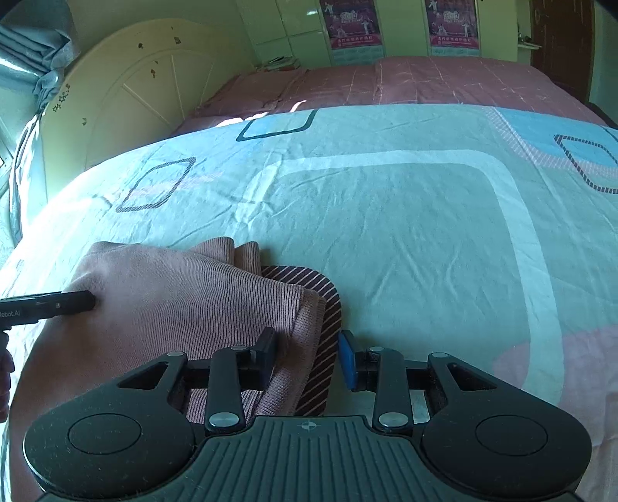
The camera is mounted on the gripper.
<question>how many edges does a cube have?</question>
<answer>a cube has 12 edges.</answer>
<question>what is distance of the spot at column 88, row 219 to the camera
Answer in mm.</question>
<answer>343 mm</answer>
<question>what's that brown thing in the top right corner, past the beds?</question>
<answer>it's a dark brown door.</answer>
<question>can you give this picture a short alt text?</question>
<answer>a black gripper reaches toward a folded dusty-pink knit on a bed with a pale blue patterned sheet.</answer>
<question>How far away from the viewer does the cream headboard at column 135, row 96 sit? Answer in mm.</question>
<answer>880 mm</answer>
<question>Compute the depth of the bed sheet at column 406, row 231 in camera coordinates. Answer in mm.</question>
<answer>195 mm</answer>
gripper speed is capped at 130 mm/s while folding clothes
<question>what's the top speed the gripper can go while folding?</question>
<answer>it can go up to 130 mm/s.</answer>
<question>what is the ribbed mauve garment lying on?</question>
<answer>on a light blue patterned bed sheet</answer>
